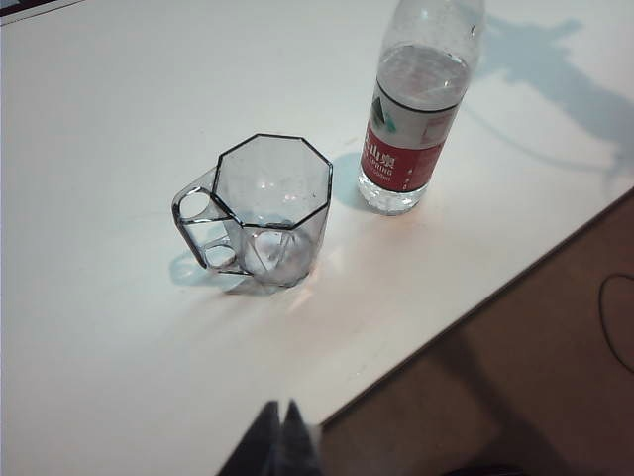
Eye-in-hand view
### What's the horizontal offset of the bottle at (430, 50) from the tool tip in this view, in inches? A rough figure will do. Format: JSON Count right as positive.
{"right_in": 3}

